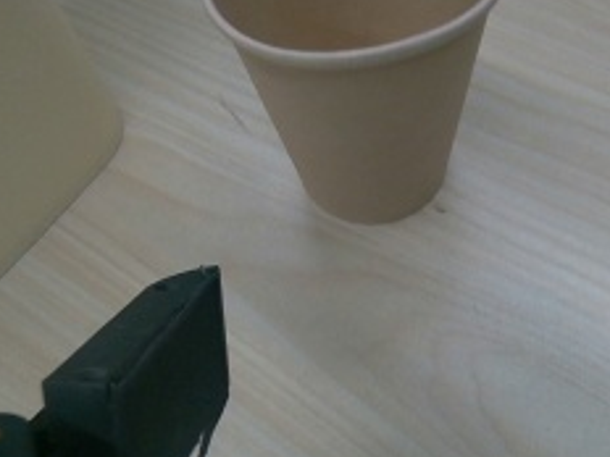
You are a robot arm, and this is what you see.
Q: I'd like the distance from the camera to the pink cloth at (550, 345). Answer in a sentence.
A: I don't see any pink cloth in this image.
